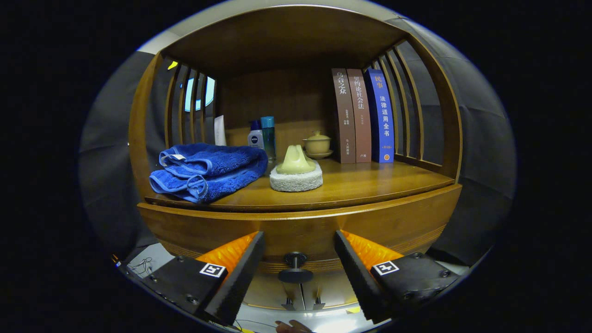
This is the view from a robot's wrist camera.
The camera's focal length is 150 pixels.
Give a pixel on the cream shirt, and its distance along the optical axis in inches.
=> I can't find the cream shirt in this picture.
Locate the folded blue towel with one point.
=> x=207, y=171
